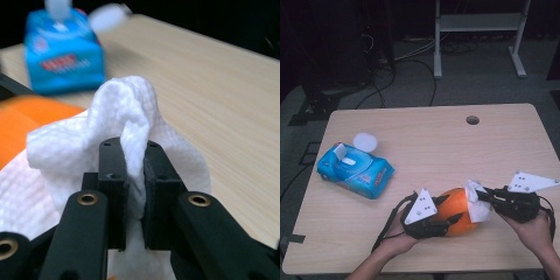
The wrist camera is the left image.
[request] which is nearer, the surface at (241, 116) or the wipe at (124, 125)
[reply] the wipe at (124, 125)
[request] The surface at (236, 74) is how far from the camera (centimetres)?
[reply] 44.8 cm
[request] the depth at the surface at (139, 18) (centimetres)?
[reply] 66.8 cm
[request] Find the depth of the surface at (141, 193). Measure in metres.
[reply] 0.086 m
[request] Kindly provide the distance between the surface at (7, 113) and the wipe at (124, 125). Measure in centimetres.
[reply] 6.5 cm
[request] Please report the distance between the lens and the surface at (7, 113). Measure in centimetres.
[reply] 12.2 cm
